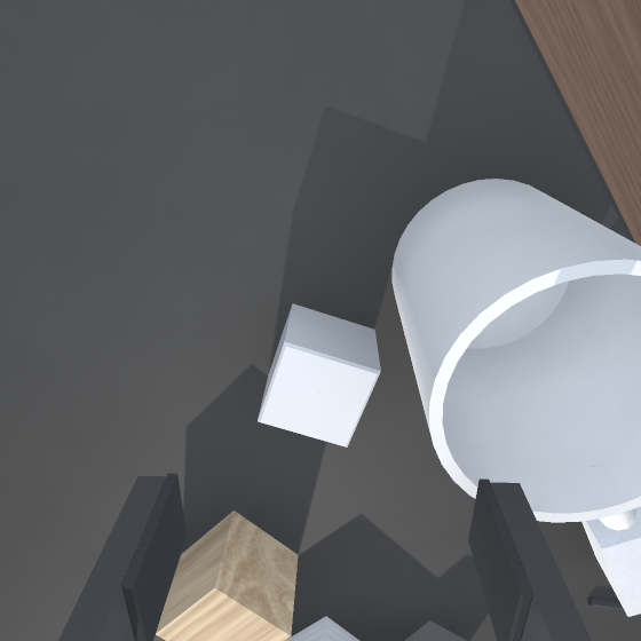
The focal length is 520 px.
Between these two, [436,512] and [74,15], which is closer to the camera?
[74,15]

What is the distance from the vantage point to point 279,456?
0.237 metres

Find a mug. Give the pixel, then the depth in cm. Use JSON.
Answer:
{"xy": [535, 358], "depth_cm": 18.8}

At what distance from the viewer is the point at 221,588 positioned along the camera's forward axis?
215 mm

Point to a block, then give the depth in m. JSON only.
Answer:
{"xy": [321, 377], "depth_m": 0.178}

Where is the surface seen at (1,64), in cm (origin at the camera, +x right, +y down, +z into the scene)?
(-10.6, -8.5, 17.2)

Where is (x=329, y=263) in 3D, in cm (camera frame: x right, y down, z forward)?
(0.3, -2.2, 19.7)

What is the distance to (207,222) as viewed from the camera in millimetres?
192

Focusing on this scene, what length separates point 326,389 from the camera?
0.180m

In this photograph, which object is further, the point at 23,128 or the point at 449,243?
the point at 23,128

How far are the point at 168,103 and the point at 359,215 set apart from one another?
0.249 ft

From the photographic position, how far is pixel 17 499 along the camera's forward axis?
0.254 meters

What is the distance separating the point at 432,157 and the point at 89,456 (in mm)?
199

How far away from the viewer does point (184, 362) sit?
21.8 cm

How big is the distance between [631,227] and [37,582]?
96.9 centimetres

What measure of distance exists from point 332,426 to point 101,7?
0.518ft

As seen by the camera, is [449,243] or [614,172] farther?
[614,172]

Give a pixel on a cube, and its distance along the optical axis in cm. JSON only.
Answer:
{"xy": [231, 587], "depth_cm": 22.0}

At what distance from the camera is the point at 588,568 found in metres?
0.261

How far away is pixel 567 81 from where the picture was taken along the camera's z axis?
79.9 cm
